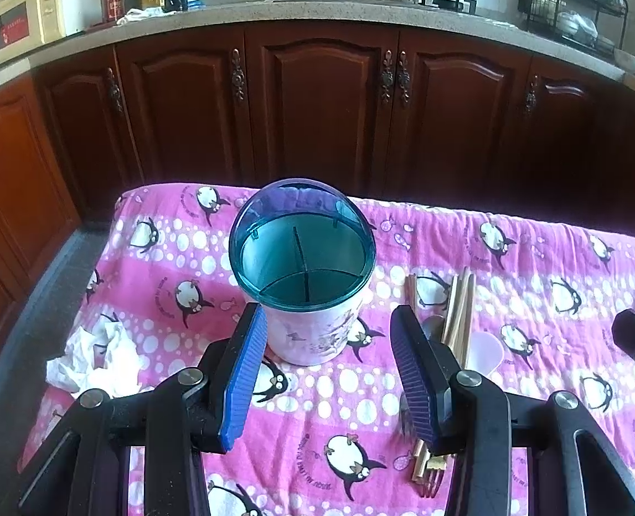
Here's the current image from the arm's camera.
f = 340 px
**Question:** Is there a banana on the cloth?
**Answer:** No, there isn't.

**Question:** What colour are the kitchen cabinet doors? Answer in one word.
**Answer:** Brown

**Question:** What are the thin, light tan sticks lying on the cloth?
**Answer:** Wooden chopsticks

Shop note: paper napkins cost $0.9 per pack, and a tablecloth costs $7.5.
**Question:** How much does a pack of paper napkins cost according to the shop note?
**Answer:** A pack of paper napkins costs $0.9.

**Question:** Please tell me the depth of the crumpled white tissue located at column 97, row 361 as seen from the camera.
**Answer:** 29.7 cm

